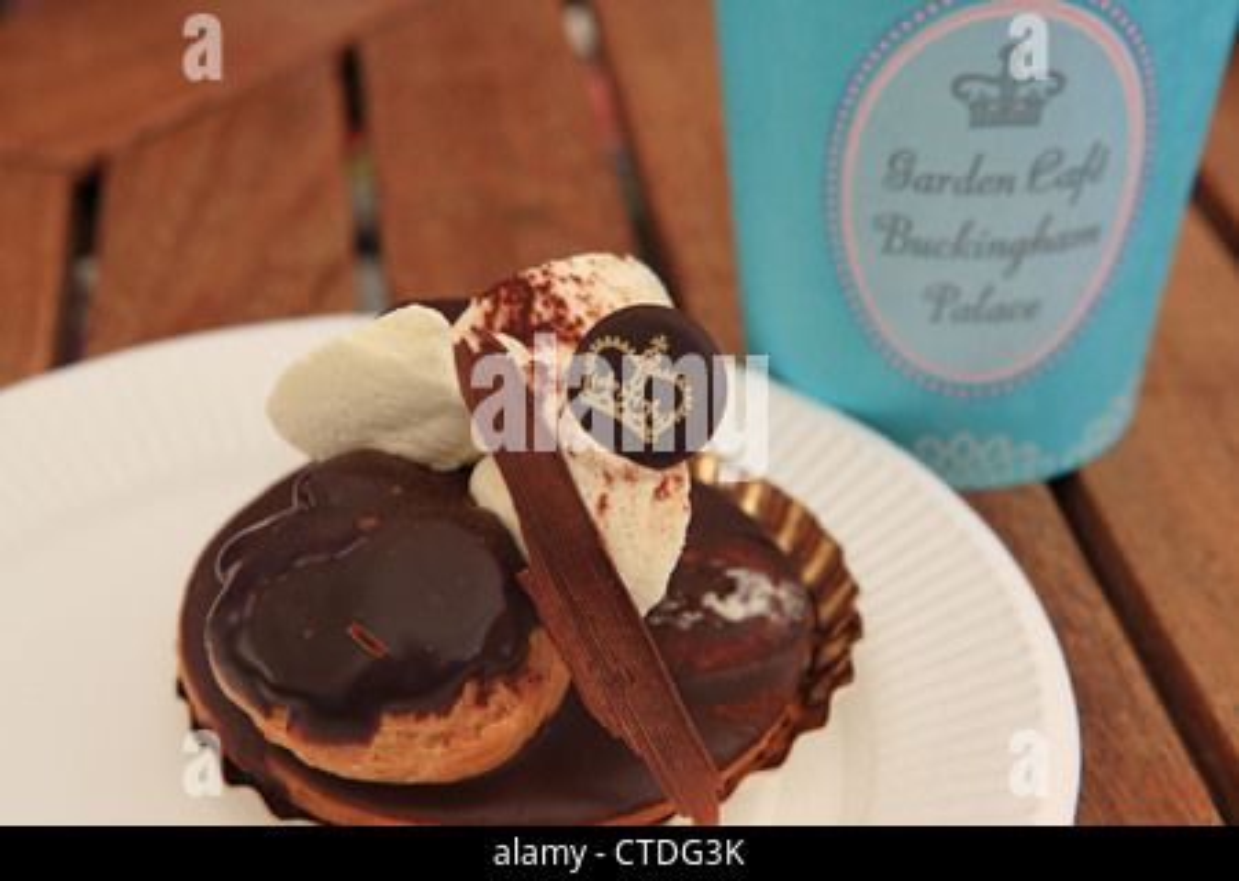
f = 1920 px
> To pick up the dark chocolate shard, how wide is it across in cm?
Approx. 1.0cm
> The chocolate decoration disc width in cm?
Approx. 1.9cm
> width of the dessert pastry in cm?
Approx. 8.4cm
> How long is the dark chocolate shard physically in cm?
Approx. 6.6cm
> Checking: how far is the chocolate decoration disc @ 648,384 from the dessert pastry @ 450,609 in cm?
Approx. 3.6cm
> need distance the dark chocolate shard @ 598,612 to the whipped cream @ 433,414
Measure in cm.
Approx. 3.5cm
